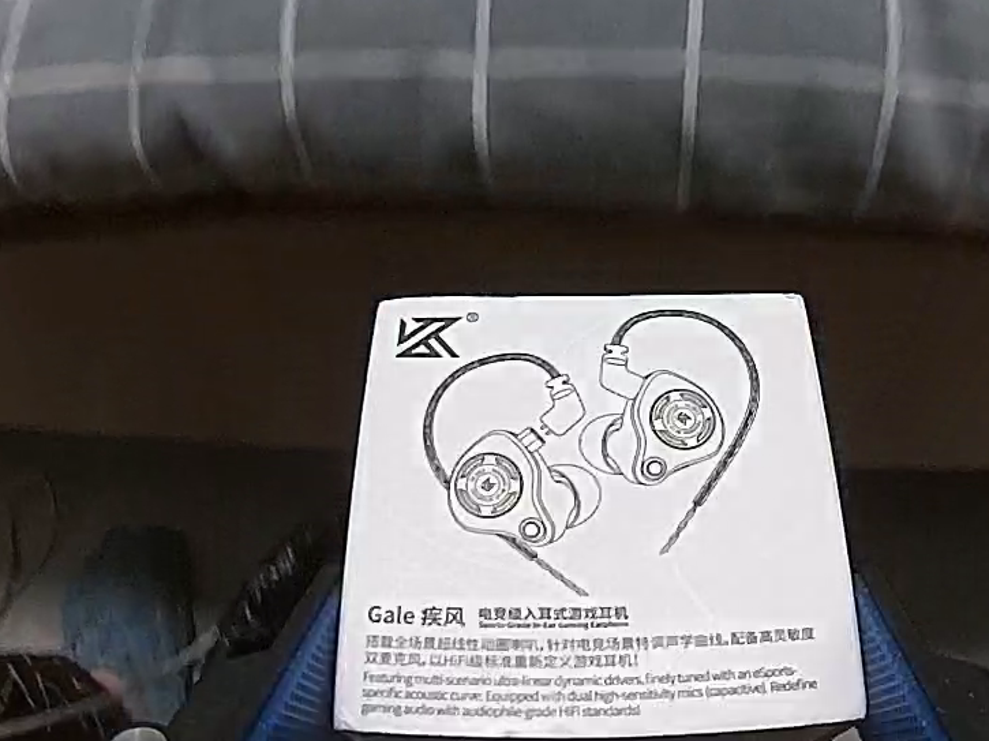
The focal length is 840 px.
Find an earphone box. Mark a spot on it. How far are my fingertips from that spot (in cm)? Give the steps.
Where the fingertips would meet: pixel (613, 607), depth ~ 12.9 cm
Earphone box: pixel (595, 509), depth ~ 11.5 cm
Forward = object depth - fingertip depth = 11.5 - 12.9 = -1.4 cm
Right of the fingertips ~ -0.3 cm
Down from the fingertips ~ -1.8 cm
Distance = sqrt(forward**2 + right**2 + down**2) = sqrt((-1.4)**2 + (-0.3)**2 + (-1.8)**2) = 2.3 cm
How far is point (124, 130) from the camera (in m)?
0.194
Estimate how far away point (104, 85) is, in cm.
19.0
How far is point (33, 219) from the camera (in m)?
0.242
